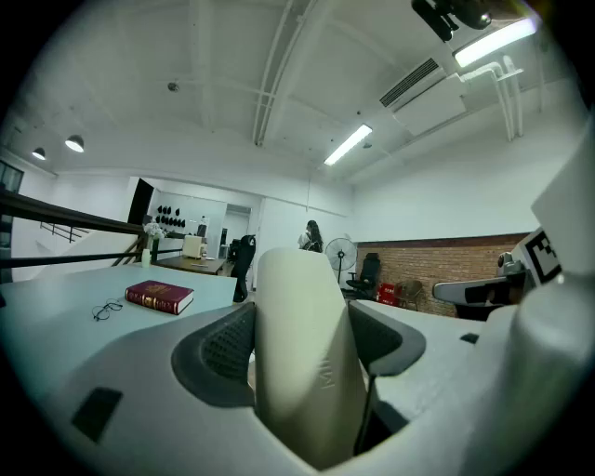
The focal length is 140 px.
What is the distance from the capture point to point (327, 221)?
141.11 inches

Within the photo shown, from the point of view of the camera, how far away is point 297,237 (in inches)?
127.74

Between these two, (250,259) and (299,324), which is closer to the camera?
(299,324)

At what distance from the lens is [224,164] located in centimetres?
267.6

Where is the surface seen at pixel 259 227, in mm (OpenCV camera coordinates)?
(-853, -136, 2972)

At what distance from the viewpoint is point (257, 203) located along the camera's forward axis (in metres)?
4.475

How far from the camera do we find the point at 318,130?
2417mm

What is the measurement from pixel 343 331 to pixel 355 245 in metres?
3.815

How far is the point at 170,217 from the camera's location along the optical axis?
3581 millimetres

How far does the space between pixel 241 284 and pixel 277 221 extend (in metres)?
1.888

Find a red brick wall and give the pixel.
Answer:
[436, 270]

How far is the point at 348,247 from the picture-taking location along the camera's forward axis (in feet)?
10.593

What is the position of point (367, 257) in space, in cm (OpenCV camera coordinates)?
(159.7, 55.0, 305.2)

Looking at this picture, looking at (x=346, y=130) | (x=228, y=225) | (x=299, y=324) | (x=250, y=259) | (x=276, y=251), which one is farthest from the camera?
(x=228, y=225)

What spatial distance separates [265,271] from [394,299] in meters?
3.033

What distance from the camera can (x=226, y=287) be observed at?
756 millimetres

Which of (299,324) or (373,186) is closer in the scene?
(299,324)

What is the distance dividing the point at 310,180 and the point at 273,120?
1.658 meters
